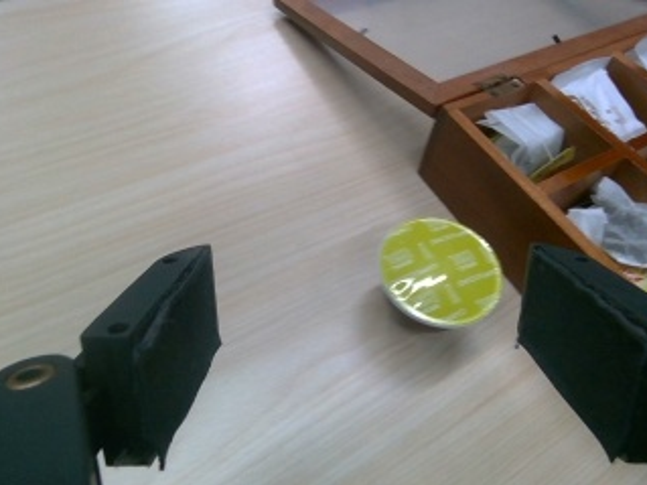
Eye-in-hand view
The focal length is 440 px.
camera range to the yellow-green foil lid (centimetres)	19.1
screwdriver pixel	Can't see any screwdriver.
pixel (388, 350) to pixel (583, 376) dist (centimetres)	13.0
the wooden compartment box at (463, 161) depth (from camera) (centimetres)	22.3
